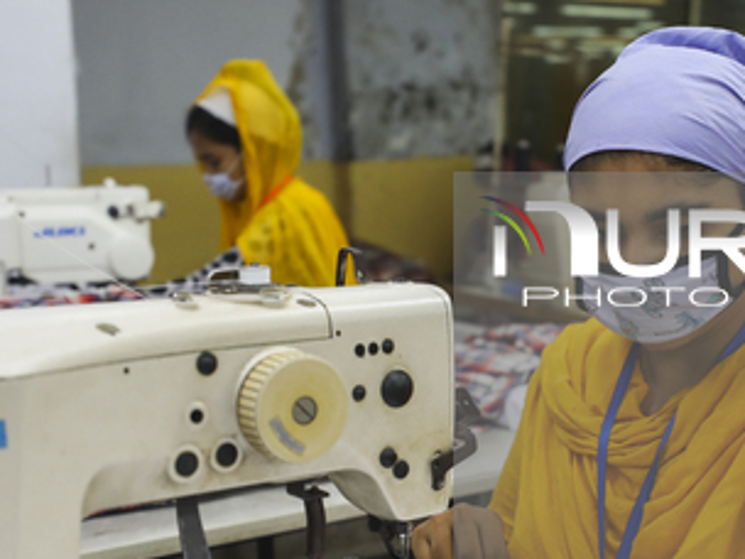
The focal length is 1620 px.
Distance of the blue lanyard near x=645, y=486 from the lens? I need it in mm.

1294 mm or so.

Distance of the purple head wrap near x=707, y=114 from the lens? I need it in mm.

1204 mm or so.

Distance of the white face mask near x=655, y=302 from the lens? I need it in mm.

1246 mm or so.

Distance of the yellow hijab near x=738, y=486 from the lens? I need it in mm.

1249 mm or so.

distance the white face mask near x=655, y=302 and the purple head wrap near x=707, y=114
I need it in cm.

Just about 14.8 cm.

